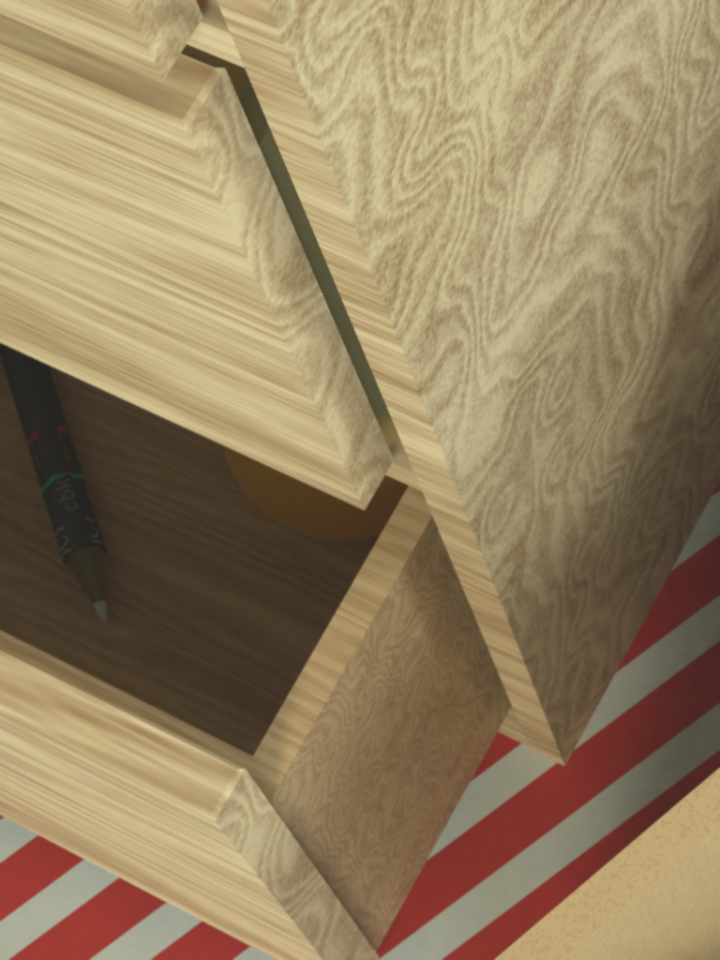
From the camera, how far is the marker located at x=58, y=472?
A. 791 millimetres
B. 491 millimetres
Answer: A.
Which object lies further away from the lens, point x=140, y=235 or point x=622, y=457?
A. point x=622, y=457
B. point x=140, y=235
Answer: A.
is point x=706, y=373 closer than 1500 millimetres to the camera
A. No
B. Yes
Answer: B.
Range to point x=164, y=155?
A. 278 millimetres
B. 163 millimetres
C. 477 millimetres
Answer: C.
How far back from the lens is point x=124, y=217?
A. 154 millimetres
B. 514 millimetres
C. 84 millimetres
D. 281 millimetres
Answer: B.
Quick one: depth of point x=385, y=402?
A. 1828 millimetres
B. 571 millimetres
C. 319 millimetres
D. 1022 millimetres
Answer: B.
What's the camera's distance to point x=252, y=686?
A. 1743 millimetres
B. 512 millimetres
C. 1158 millimetres
D. 770 millimetres
Answer: D.
